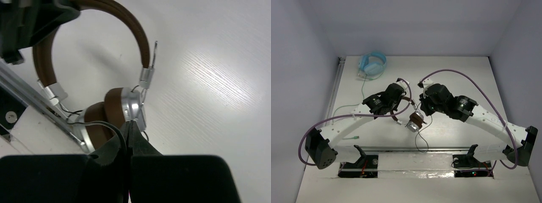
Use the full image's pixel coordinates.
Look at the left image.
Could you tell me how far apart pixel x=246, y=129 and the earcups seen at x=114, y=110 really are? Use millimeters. Roughly 296 millimeters
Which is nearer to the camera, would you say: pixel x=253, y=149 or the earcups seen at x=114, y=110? The earcups seen at x=114, y=110
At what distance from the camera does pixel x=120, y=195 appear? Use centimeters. Roughly 6.7 centimeters
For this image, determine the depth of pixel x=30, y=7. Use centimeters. Roughly 10.4 centimeters
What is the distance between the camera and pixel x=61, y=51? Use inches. Roughly 15.3 inches
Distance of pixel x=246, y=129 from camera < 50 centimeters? Yep
